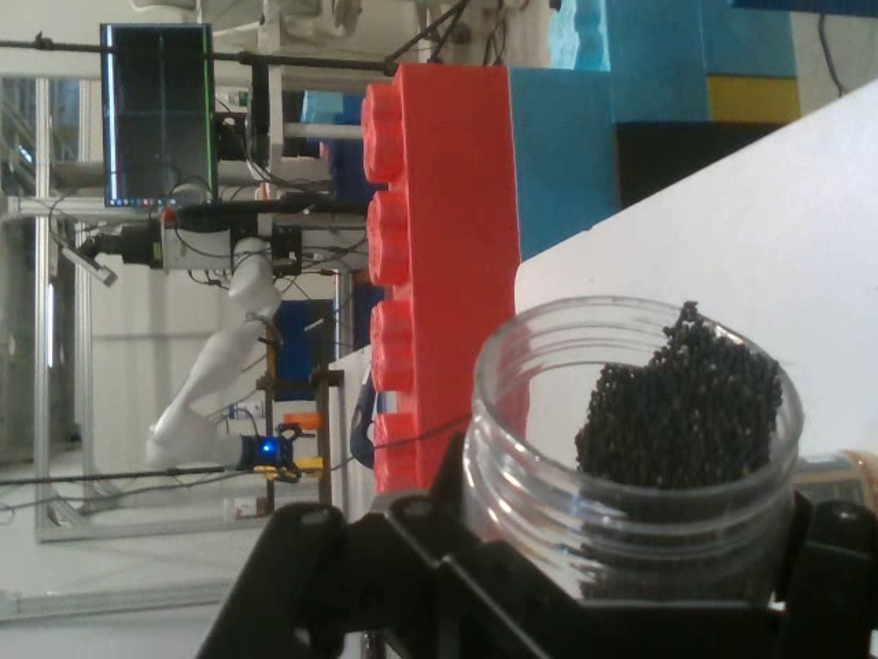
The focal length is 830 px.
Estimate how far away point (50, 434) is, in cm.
348.2
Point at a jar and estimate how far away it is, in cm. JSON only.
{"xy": [633, 532], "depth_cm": 13.2}
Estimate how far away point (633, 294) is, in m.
0.558
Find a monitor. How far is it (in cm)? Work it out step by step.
Pixel: (157, 67)
Edge pixels: (103, 116), (212, 113)
Size in the image = sqrt((212 - 103)^2 + (116 - 113)^2) = 109 px
Physical size: about 27.5 cm
Distance = focal length * physical size / size in the image = 830 * 27.5 / 109 = 209.4 cm
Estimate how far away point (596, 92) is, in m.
1.071
